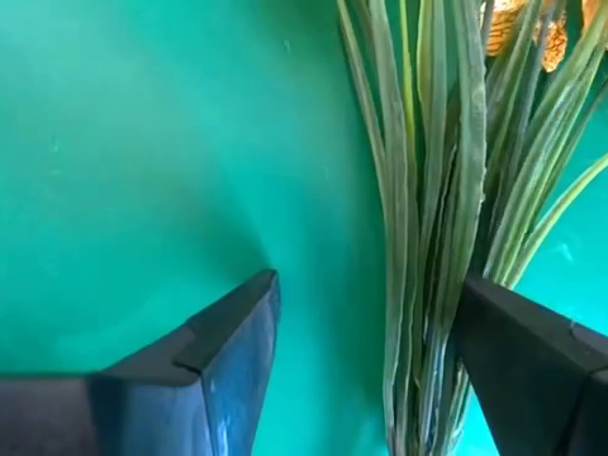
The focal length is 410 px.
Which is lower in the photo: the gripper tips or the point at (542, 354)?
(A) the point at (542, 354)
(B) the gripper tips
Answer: (A)
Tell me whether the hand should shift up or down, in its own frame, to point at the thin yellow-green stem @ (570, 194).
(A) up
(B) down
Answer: (A)
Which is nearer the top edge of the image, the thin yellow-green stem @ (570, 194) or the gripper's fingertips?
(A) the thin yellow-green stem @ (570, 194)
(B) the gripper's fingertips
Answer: (A)
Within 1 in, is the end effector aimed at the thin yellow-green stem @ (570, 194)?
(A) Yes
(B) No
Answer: (B)
